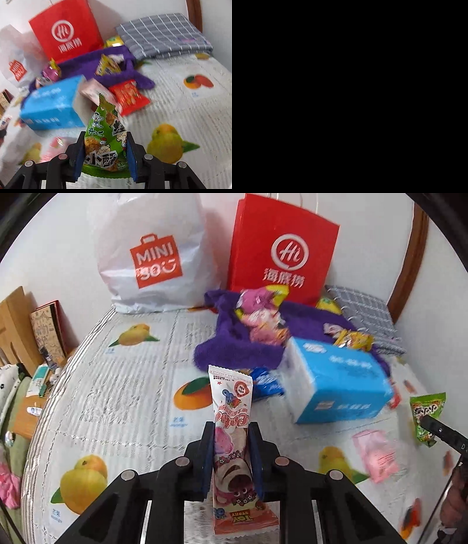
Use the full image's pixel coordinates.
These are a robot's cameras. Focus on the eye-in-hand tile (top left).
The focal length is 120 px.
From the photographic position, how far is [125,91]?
207 mm

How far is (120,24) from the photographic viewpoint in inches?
16.53

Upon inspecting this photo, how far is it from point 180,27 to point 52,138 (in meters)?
0.571

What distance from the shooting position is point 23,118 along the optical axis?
190 mm

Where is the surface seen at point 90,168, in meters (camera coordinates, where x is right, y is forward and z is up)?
(-0.024, 0.093, -0.072)

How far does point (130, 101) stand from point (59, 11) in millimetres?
384

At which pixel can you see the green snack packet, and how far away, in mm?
(105, 139), 100 mm

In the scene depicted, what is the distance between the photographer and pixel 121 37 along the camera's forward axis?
1.256 feet

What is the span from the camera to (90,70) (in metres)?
0.358

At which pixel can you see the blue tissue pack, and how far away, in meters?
(53, 105), 0.173 meters

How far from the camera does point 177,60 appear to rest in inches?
11.80

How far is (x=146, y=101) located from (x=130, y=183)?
129 mm

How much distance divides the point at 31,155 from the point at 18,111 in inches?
9.69

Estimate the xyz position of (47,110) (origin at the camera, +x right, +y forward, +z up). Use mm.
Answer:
(-119, 173, -25)

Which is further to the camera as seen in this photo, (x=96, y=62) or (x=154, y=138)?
(x=96, y=62)

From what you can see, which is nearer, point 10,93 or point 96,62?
point 96,62

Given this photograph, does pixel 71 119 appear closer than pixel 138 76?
Yes

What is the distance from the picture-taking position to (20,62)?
351mm

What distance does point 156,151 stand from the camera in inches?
5.28
